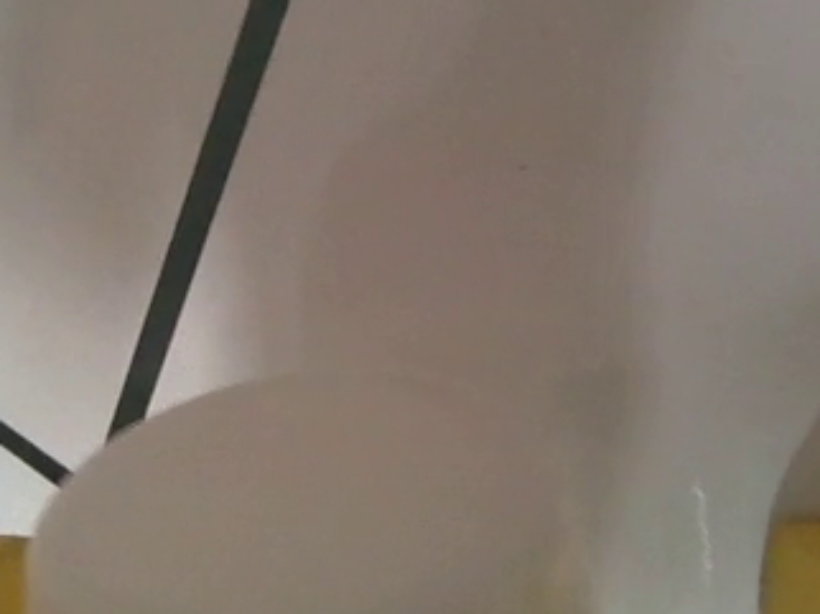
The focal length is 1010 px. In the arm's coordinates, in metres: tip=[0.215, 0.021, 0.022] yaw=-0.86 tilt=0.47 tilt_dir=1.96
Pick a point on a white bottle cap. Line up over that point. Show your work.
White bottle cap: pixel (304, 559)
Where the gripper would land: (408, 572)
Offset right in the image ≈ -0.011 m
Offset up in the image ≈ 0.000 m
Image right, in the arm's axes = (cos(yaw), sin(yaw)) = (cos(-0.86), sin(-0.86)) = (0.652, -0.758)
Image up, in the arm's axes = (-sin(yaw), cos(yaw)) = (0.758, 0.652)
Move = offset right × image right + offset up × image up = -0.011 × (0.652, -0.758) + 0.000 × (0.758, 0.652) = (-0.007, 0.008) m
Target = tip + move = (0.215, 0.021) + (-0.007, 0.008) = (0.208, 0.029) m
Length of the move = √((-0.007)² + 0.008²) = 0.011 m
Lined up before moving (within 0.02 m)? 0.011 < 0.02, so yes
